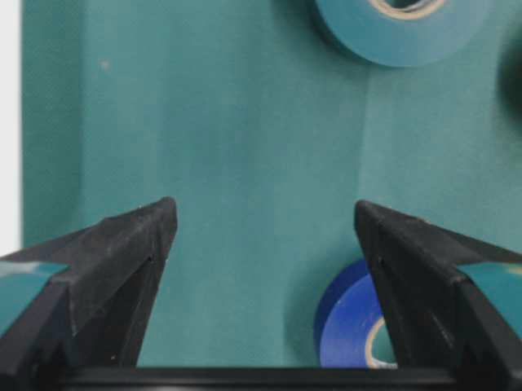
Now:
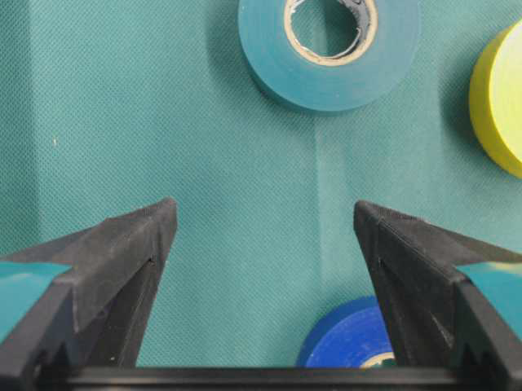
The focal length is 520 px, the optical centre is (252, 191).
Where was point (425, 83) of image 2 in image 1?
[486, 46]
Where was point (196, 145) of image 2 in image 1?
[248, 84]
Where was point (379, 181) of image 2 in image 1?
[424, 141]
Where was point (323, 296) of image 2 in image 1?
[353, 245]
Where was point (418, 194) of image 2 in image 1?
[459, 158]
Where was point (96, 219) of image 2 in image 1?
[141, 148]
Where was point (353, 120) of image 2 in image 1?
[408, 77]
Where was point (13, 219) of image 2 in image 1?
[58, 139]
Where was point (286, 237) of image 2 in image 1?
[325, 186]
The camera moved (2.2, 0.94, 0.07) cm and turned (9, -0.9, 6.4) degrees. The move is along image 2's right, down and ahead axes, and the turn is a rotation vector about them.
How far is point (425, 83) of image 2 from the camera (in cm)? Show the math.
Match in image 1: (486, 46)
Lens distortion: small
Without the rotation = (486, 46) rotated by (-9, 0.9, -6.4) degrees = (475, 106)
Shift in x = 475 - 425 = 50 px
Pixels from centre = 475 - 252 = 223 px
Depth = (focal length · move right - pixels from centre · move ahead) / shift = (520 · 2.2 - 223 · 0.07) / 50 = (1144 - 15.61) / 50 = 1128.39 / 50 = 22.6 cm
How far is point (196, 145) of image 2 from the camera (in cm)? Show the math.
Match in image 1: (248, 84)
Lens distortion: small
Without the rotation = (248, 84) rotated by (-9, 0.9, -6.4) degrees = (249, 168)
Shift in x = 249 - 196 = 53 px
Pixels from centre = 249 - 252 = -3 px
Depth = (focal length · move right - pixels from centre · move ahead) / shift = (520 · 2.2 - (-3) · 0.07) / 53 = (1144 - (-0.21)) / 53 = 1144.21 / 53 = 21.6 cm
